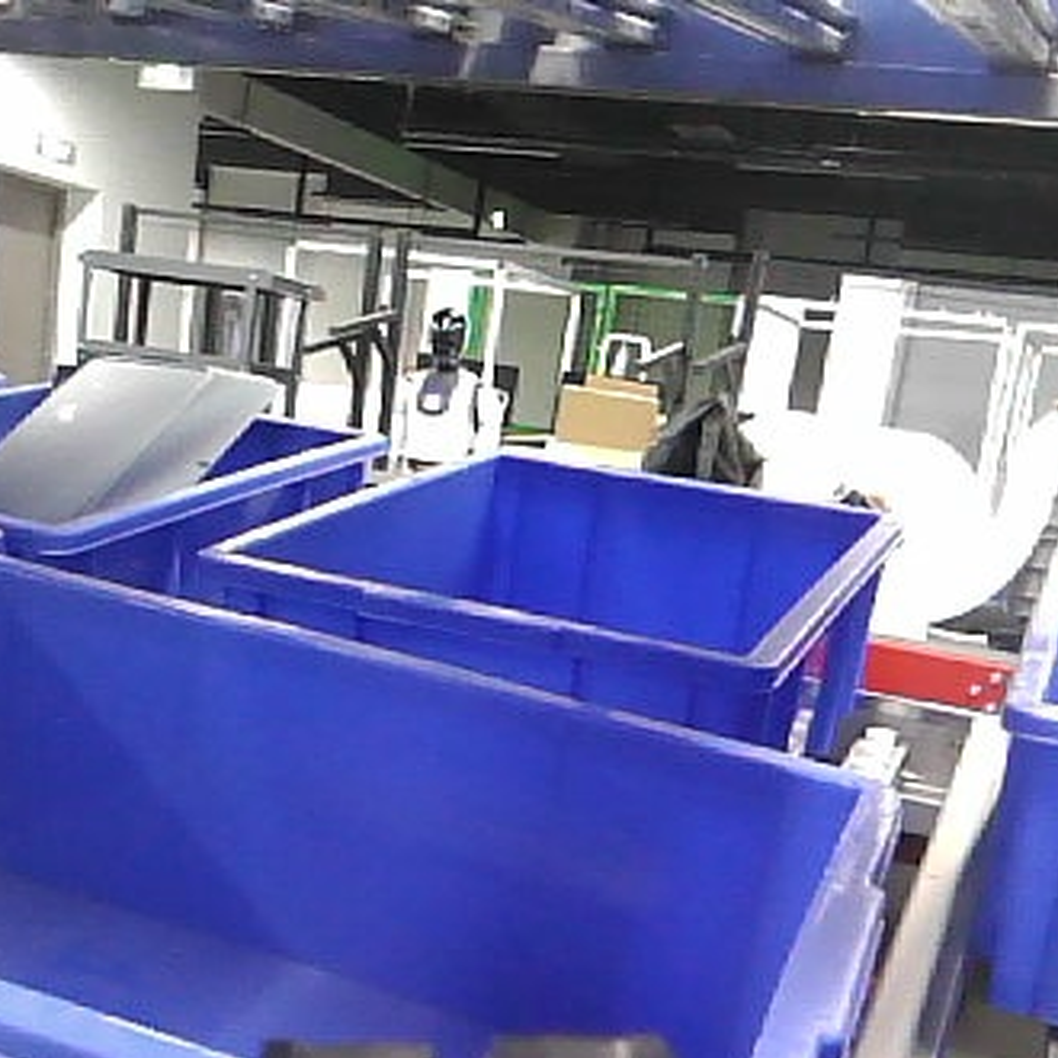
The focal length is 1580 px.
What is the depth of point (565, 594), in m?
1.240
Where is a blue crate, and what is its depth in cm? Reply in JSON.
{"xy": [674, 601], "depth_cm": 120.3}
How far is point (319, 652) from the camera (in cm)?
72.2
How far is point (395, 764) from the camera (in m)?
0.716
